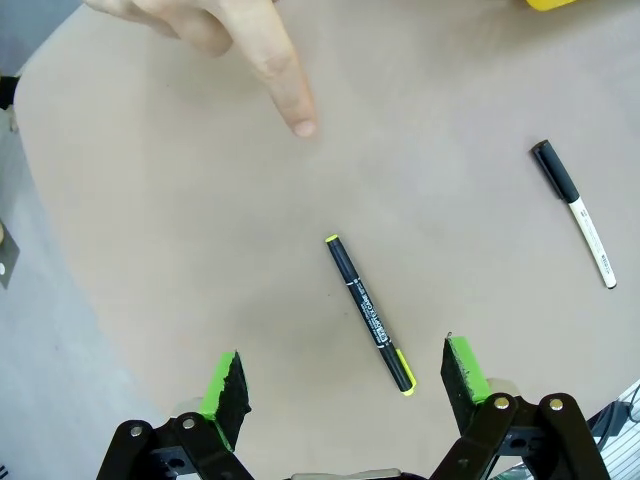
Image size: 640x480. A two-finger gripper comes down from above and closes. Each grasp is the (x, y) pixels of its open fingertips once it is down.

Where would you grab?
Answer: [[352, 329], [393, 309]]

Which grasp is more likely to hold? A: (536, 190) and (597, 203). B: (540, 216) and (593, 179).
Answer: B

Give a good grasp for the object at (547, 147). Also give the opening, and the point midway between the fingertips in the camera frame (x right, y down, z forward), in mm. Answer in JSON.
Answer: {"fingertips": [[567, 233], [592, 202]], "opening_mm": 35, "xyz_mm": [203, -20, 229]}

